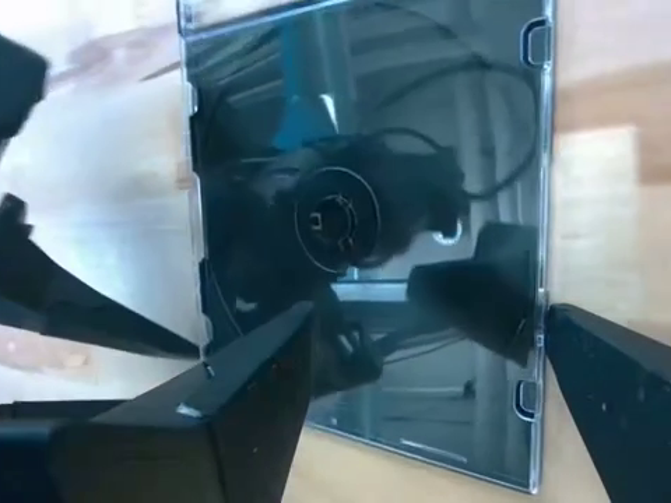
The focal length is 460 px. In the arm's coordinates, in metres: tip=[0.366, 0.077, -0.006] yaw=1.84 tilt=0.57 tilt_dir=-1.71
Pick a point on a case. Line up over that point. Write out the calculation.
Case: pixel (371, 106)
Going straight down, the gripper lands at: (462, 318)
Gap right in the image ≈ -0.029 m
Gap up in the image ≈ 0.056 m
Image right, in the arm's axes = (cos(yaw), sin(yaw)) = (cos(1.84), sin(1.84)) = (-0.266, 0.964)
Image up, in the arm's axes = (-sin(yaw), cos(yaw)) = (-0.964, -0.266)
Move = gap right × image right + gap up × image up = -0.029 × (-0.266, 0.964) + 0.056 × (-0.964, -0.266) = (-0.046, -0.043) m
New position = tip + move = (0.366, 0.077) + (-0.046, -0.043) = (0.320, 0.034) m
Distance to move = √((-0.046)² + (-0.043)²) = 0.063 m
Lined up already (within 0.02 m)? 0.063 ≥ 0.02, so no
